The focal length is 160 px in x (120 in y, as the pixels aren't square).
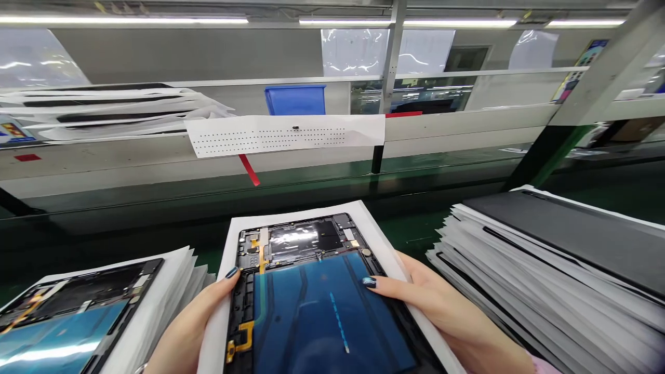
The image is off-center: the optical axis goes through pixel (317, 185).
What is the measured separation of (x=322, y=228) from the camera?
0.223 meters

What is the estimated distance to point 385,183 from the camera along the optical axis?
113.1cm

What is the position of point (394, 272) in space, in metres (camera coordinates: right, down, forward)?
(0.084, 0.125, 0.175)

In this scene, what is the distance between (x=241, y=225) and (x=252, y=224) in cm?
1.4

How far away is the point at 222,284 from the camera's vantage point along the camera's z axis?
15.4cm

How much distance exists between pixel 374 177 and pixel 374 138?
943 millimetres

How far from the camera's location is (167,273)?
0.814 ft

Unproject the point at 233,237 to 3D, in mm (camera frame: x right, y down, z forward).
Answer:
(-109, 89, 211)

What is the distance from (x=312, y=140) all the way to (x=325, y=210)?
0.152 metres

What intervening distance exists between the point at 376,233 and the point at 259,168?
1336 mm

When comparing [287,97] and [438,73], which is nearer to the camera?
[287,97]

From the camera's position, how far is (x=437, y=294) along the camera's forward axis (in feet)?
0.472

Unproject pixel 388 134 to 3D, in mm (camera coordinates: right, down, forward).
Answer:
(124, -118, 280)

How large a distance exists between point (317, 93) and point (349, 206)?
1.796ft

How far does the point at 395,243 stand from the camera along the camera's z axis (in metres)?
0.517

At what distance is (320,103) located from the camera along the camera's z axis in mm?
568

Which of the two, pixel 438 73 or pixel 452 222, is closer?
pixel 452 222

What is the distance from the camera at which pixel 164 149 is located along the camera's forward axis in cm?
28.3

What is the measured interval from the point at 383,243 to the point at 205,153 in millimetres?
287

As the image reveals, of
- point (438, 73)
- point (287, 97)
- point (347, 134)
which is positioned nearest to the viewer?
point (347, 134)

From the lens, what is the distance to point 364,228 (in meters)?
0.220

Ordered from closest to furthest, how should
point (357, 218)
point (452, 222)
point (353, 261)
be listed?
point (353, 261)
point (357, 218)
point (452, 222)
